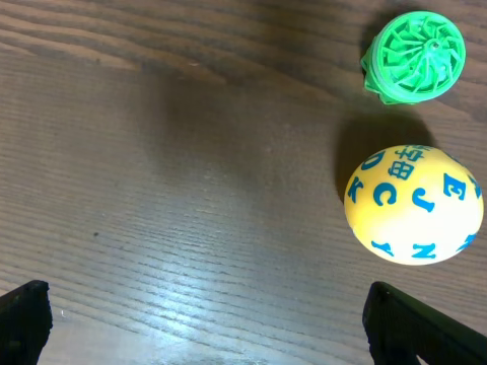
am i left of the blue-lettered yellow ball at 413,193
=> yes
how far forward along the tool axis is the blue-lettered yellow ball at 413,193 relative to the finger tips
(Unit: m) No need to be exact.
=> 0.07 m along the approach axis.
